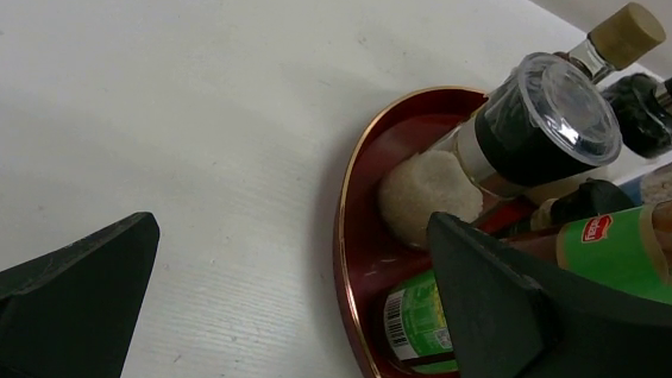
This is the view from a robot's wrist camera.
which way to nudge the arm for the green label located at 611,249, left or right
Right
